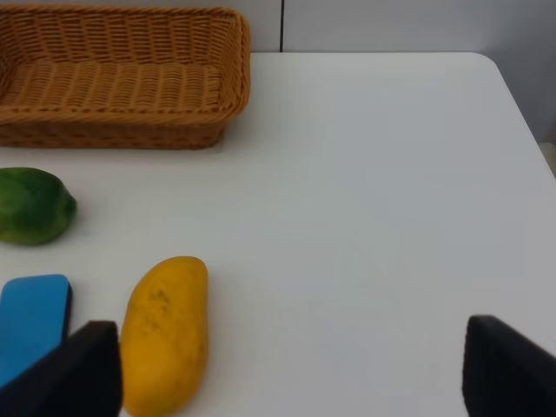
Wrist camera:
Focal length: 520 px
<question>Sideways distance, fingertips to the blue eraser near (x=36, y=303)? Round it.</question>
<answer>left 19 centimetres</answer>
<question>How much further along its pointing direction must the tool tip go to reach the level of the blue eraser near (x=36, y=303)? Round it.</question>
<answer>~25 centimetres</answer>
